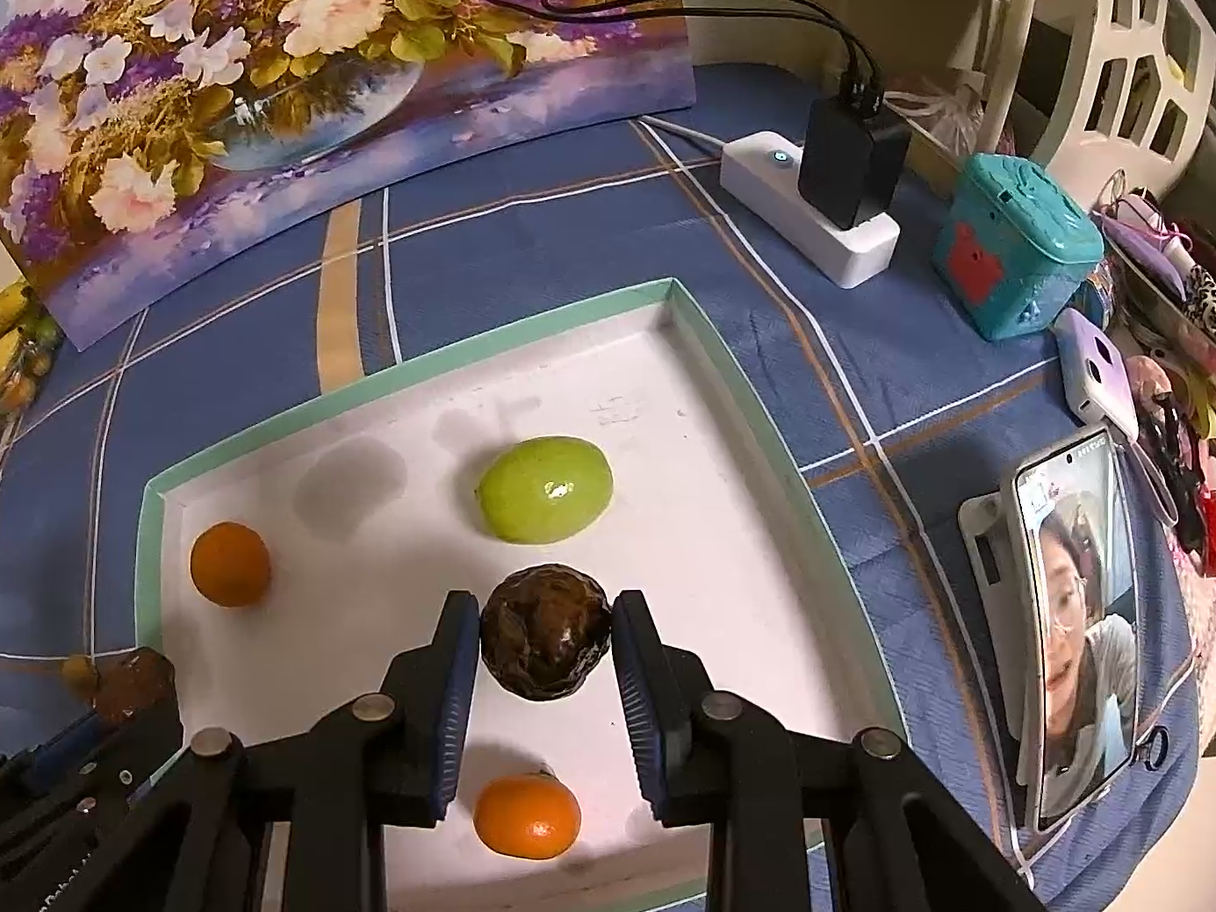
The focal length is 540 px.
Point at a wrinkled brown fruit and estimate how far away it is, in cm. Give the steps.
Location: (549, 615)
Edges: (501, 684), (585, 576)
Span in the image = √((585 - 501)² + (684 - 576)²) = 137 px
Actual span ≈ 3.0 cm
Depth = focal length · actual span / span in the image = 540 · 3.0 / 137 = 11.8 cm
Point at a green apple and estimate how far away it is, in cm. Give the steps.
Location: (553, 484)
Edges: (481, 510), (609, 468)
Span in the image = √((609 - 481)² + (510 - 468)²) = 135 px
Actual span ≈ 4.9 cm
Depth = focal length · actual span / span in the image = 540 · 4.9 / 135 = 19.6 cm
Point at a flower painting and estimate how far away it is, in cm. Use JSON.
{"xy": [202, 140], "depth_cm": 27.9}
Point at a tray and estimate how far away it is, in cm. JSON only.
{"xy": [354, 484], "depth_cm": 24.0}
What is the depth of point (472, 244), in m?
0.296
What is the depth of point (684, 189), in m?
0.297
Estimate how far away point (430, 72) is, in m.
0.292
